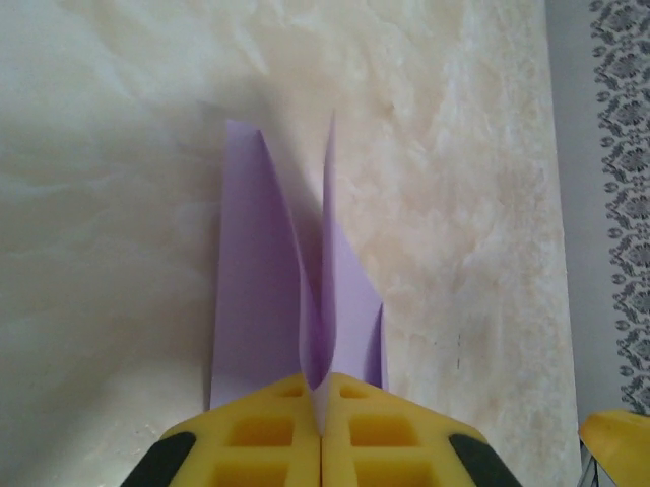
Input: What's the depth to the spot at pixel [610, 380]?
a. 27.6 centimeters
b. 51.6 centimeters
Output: b. 51.6 centimeters
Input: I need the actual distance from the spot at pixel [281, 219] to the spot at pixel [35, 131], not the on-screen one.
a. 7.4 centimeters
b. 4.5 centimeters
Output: a. 7.4 centimeters
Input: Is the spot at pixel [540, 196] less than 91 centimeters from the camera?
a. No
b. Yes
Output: b. Yes
